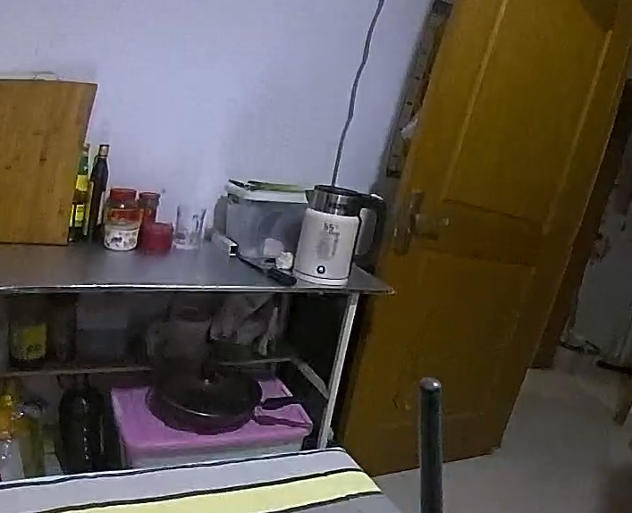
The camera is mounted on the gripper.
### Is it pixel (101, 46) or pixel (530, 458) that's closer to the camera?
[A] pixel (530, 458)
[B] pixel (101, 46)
B

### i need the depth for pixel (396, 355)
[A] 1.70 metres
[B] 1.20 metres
A

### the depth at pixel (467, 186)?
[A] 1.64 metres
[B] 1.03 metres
A

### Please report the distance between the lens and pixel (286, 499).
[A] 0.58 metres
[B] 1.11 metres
A

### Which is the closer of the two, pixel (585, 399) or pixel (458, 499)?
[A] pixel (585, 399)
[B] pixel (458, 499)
B

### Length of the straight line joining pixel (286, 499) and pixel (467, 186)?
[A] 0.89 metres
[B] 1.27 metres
B

